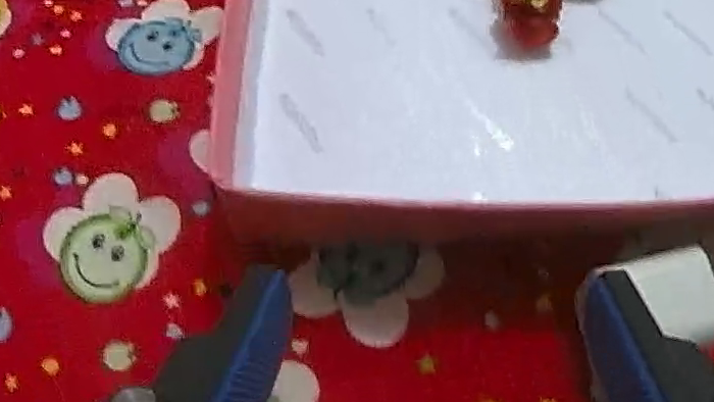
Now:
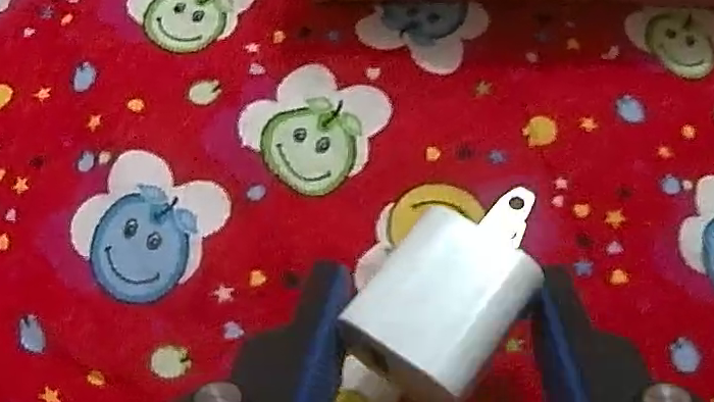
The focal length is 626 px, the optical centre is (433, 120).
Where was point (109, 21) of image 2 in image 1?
[25, 257]
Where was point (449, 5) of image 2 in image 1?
[397, 249]
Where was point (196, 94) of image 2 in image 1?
[110, 357]
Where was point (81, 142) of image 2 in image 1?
out of view
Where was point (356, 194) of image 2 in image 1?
out of view
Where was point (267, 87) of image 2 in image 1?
hidden
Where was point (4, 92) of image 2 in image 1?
out of view
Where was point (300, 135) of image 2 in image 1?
out of view
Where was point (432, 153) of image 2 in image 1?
out of view
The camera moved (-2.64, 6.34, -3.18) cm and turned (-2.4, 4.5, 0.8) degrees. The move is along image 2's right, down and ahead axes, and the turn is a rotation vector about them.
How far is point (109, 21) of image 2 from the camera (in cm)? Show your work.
Same point in image 1: (25, 257)
Lens distortion: too large to triangulate
Depth by eye: about 17.1 cm
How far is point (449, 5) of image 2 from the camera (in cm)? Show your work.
Same point in image 1: (397, 249)
Lens distortion: small
Corrected for the turn = (397, 249) rotated by (2.4, -4.5, -0.8) degrees = (349, 224)
Shift in y = 224 - 5 = 219 px
Pixels from centre = 224 - 120 = 104 px
Depth = (focal length * move down - pixels from centre * move ahead) / shift = (626 * 6.34 - 104 * (-3.18)) / 219 = (3968.84 - (-330.72)) / 219 = 4299.56 / 219 = 19.6 cm
